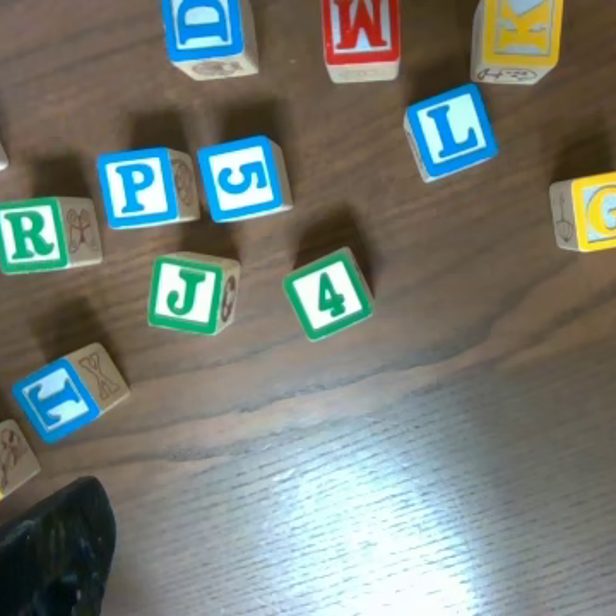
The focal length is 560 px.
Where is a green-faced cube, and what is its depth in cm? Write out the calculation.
Pixel: (325, 290)
Edges: (296, 310), (363, 279)
Size in the image = sqrt((363 - 296)^2 + (310 - 279)^2) = 74 px
Physical size ≈ 3.1 cm
Depth = focal length * physical size / size in the image = 560 * 3.1 / 74 = 23.5 cm
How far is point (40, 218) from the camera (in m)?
0.230
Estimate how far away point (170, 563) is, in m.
0.287
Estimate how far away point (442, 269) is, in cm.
26.2
